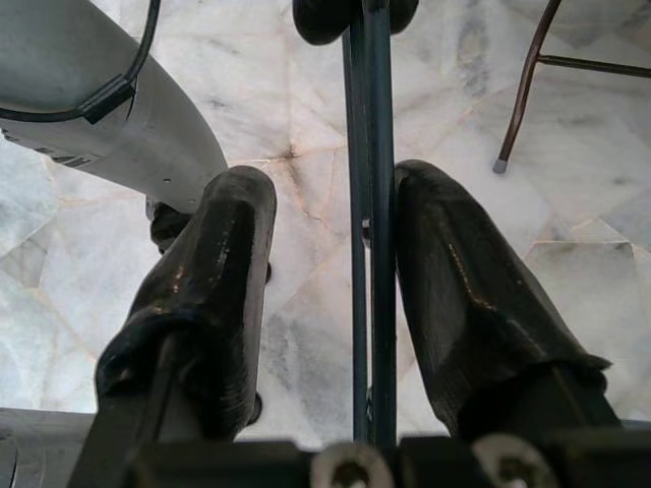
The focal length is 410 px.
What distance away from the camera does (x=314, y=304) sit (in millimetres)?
782

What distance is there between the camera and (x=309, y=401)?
0.722 meters

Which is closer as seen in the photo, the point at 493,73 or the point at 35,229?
the point at 35,229

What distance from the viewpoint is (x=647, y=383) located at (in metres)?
0.774

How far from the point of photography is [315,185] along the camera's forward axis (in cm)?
87.3

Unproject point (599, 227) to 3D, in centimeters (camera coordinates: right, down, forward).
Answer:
(58.8, -2.4, 87.7)

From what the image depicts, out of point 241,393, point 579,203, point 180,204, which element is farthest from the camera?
point 579,203

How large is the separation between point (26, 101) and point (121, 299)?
0.638 m

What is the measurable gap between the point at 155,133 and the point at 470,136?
81.4 centimetres

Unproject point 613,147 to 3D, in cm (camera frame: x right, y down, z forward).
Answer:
(66.7, -20.9, 94.6)

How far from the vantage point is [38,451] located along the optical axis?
0.766 feet

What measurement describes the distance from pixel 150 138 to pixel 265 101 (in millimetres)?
718

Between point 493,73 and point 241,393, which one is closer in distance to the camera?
point 241,393

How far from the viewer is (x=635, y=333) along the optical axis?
2.644ft

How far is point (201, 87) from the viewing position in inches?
37.50

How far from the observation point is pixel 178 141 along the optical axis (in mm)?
299

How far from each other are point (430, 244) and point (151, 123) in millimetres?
249

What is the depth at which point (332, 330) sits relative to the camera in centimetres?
76.6

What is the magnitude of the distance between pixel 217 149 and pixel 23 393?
651 millimetres

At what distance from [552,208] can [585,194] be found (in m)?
0.089

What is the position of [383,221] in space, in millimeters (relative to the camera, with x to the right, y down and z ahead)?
(12, -3, 83)

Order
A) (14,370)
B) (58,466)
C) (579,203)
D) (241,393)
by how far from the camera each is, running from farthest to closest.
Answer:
1. (579,203)
2. (14,370)
3. (58,466)
4. (241,393)
